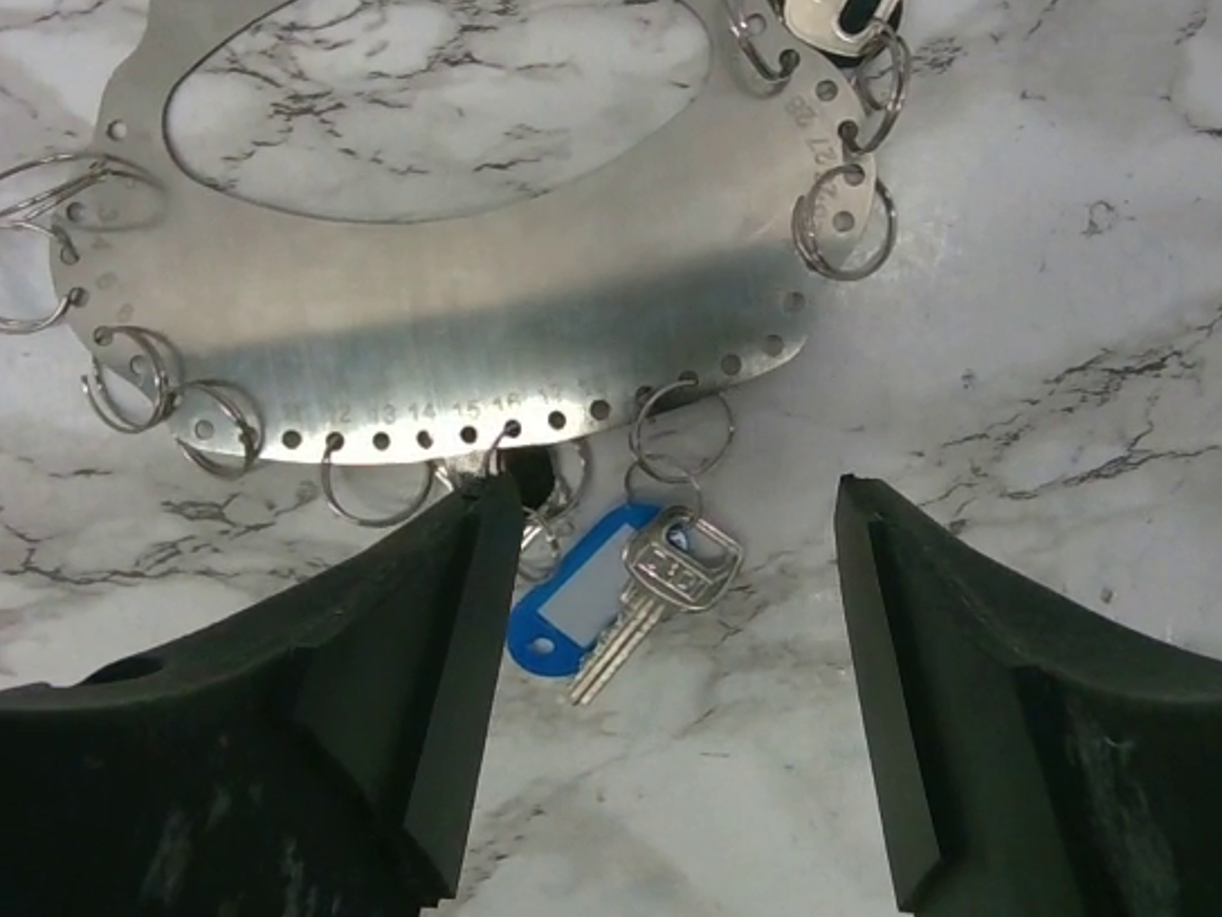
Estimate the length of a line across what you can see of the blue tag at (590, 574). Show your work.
Actual size ≈ 4.7 cm
Edge pixels: (525, 669), (639, 505)
Size in pixels = sqrt((639 - 525)^2 + (669 - 505)^2) = 200 px
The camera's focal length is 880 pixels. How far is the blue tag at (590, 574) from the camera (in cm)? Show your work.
Distance = focal length * actual size / size in pixels = 880 * 4.7 / 200 = 20.7 cm
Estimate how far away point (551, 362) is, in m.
0.190
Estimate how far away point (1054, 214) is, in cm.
18.6
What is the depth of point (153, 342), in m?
0.189
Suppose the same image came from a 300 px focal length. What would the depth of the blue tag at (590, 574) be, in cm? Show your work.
Distance = focal length * actual size / size in pixels = 300 * 4.7 / 200 = 7.0 cm
